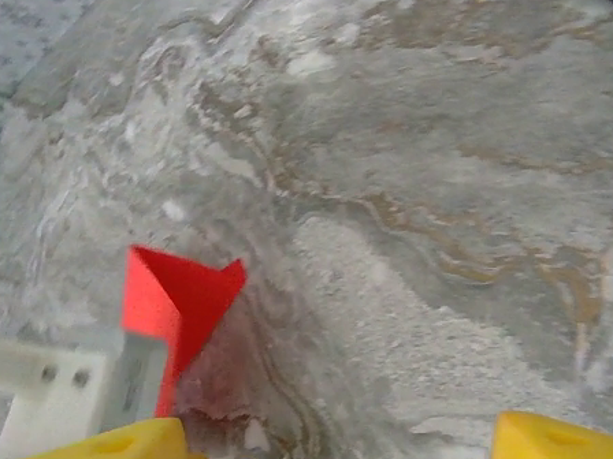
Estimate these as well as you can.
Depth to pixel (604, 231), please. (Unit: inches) 7.4
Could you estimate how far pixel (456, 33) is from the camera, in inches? 9.7
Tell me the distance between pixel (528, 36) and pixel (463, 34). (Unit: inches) 1.3
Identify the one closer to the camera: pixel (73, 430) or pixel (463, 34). pixel (73, 430)
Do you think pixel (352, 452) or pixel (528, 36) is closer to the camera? pixel (528, 36)
